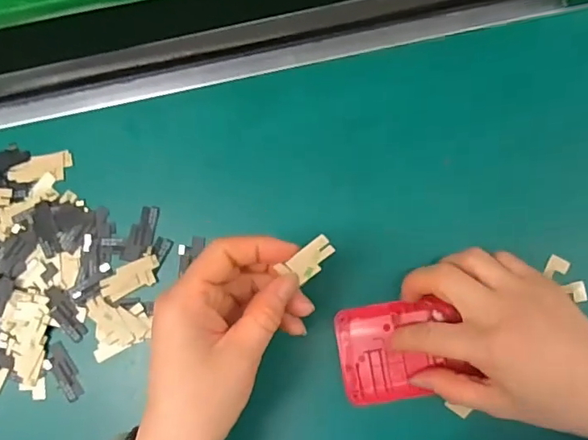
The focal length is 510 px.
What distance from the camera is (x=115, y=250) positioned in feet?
1.180

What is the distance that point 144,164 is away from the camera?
0.365 m

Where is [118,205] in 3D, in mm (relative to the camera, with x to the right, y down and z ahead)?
(-123, -9, 365)

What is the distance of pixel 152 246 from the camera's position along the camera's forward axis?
35.7 cm

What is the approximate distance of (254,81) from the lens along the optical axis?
0.378 meters

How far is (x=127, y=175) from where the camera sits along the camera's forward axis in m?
0.366

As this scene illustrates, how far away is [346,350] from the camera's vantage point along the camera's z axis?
0.331m

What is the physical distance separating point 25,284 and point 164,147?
13.4 cm

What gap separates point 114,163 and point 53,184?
46 millimetres

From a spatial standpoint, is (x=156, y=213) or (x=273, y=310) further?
(x=156, y=213)

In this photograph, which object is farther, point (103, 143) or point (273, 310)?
point (103, 143)

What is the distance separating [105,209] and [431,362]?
24.5 cm

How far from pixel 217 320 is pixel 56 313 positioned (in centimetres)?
15.8

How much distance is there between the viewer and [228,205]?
37.3 cm

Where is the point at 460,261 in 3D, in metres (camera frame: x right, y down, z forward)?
(0.098, 0.025, 0.301)

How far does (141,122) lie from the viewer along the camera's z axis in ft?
1.195

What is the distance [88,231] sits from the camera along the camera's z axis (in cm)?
36.1

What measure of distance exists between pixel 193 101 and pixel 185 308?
0.173m

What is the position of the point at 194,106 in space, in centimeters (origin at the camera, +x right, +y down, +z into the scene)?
(-6.9, -7.8, 36.6)
